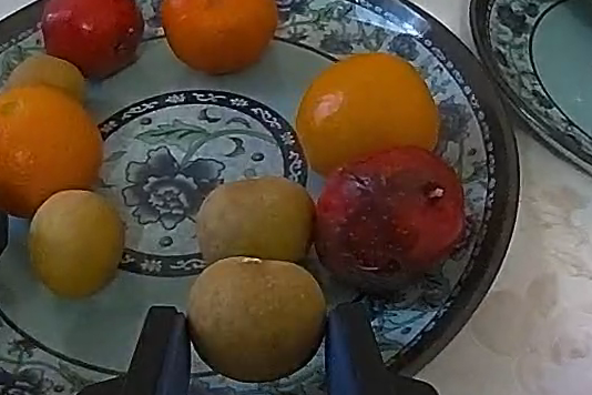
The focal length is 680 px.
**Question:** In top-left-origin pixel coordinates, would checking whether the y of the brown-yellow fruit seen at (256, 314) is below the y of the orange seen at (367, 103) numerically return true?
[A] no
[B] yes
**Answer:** A

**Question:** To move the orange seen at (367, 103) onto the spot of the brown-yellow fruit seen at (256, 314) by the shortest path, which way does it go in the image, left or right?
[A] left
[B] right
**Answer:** A

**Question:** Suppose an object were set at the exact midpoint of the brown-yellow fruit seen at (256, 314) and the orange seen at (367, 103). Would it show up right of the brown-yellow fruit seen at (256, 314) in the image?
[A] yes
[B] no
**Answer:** A

